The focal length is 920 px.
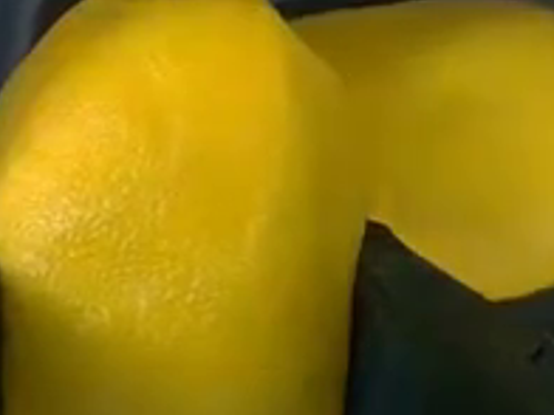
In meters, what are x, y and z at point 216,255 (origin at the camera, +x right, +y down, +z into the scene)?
(-0.006, 0.005, 0.092)

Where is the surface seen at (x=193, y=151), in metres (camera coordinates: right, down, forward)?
(-0.008, -0.006, 0.091)

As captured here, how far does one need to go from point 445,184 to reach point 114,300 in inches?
2.34

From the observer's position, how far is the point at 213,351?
3.71 inches

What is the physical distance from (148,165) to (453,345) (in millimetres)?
32

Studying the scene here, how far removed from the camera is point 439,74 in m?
0.132

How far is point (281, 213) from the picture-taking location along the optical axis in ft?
0.307

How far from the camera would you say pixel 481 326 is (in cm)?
8.5

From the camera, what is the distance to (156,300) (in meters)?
0.093

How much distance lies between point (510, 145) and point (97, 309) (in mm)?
68

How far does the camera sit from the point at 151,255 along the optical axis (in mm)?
92

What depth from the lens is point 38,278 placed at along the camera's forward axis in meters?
0.092

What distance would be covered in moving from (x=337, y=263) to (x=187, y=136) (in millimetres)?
21

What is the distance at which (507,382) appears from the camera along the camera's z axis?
74mm

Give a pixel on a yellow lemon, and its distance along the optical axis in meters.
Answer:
(159, 258), 0.092 meters
